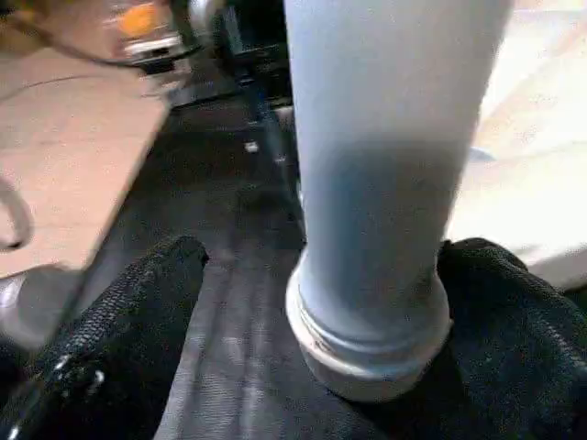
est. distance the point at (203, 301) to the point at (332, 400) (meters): 0.089
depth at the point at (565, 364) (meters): 0.060
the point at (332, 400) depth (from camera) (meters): 0.164
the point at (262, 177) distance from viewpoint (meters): 0.270
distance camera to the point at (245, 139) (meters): 0.303
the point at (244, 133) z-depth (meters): 0.309
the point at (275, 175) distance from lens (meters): 0.270
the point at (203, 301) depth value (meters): 0.206
